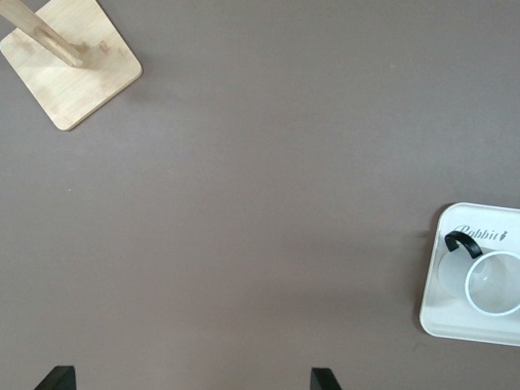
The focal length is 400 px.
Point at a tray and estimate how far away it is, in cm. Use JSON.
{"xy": [500, 229], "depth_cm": 62.8}
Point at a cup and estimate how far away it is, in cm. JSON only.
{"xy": [493, 280], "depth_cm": 62.1}
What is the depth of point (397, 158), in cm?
61.9
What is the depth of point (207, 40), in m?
0.599
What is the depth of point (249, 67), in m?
0.604
